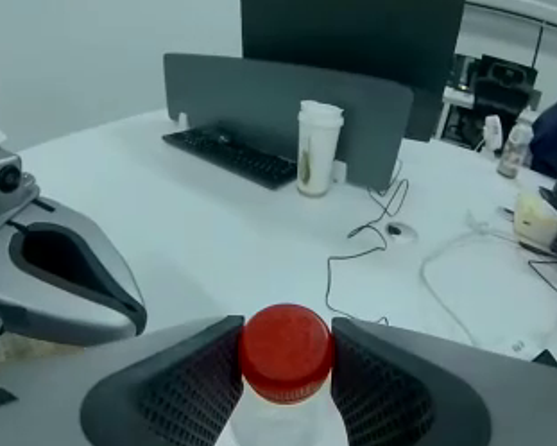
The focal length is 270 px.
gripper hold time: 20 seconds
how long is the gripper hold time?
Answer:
the gripper hold time is 20 seconds.
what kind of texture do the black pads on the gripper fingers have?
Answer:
they have a grid-like texture of small raised bumps or holes.
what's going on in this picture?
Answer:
a gripper is holding something with a red cap over a white table that has a keyboard, a white cup and some cables on it.
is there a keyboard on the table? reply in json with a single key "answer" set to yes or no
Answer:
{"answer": "yes"}
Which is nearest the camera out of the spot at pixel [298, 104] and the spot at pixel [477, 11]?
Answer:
The spot at pixel [298, 104]
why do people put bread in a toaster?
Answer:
they do it to make the bread warm, brown and crispy.
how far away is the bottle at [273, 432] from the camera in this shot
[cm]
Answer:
24.4 cm
